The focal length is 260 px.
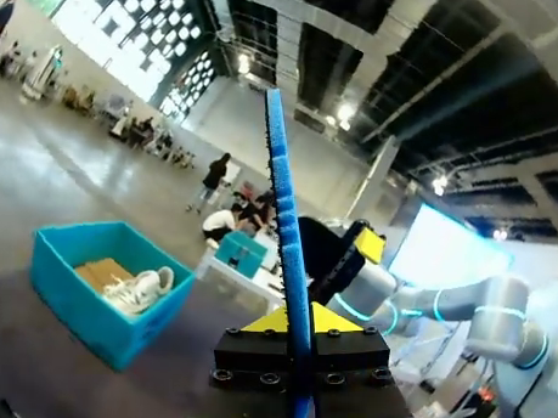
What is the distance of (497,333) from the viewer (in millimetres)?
305

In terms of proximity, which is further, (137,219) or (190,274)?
(137,219)

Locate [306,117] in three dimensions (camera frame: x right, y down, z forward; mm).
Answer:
(937, -3221, 8594)

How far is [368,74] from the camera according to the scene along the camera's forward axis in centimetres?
576.0

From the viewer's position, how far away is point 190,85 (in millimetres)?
8579

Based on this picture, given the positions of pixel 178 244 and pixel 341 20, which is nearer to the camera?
pixel 178 244

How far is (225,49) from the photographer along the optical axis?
28.337 feet

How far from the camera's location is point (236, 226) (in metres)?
4.816

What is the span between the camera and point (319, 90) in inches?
320.59

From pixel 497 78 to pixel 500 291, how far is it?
567.4 cm

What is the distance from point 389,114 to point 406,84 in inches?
57.68

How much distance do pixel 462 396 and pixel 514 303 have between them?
2.471 m

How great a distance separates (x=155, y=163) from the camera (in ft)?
25.291

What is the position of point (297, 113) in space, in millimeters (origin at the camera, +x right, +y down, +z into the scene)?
(598, -3377, 8662)

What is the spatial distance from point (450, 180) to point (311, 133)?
4.968 m

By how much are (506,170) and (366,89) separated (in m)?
4.615

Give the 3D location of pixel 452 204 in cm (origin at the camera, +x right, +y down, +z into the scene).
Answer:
(620.0, -13.6, 771.2)

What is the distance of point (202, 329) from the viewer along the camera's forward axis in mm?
688

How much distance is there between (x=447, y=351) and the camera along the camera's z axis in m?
2.671

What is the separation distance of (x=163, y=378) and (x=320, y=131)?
28.661 ft

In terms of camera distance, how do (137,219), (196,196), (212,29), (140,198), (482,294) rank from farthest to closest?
(212,29) → (196,196) → (140,198) → (137,219) → (482,294)

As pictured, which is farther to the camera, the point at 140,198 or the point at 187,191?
the point at 187,191

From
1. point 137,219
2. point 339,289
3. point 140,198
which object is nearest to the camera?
point 339,289
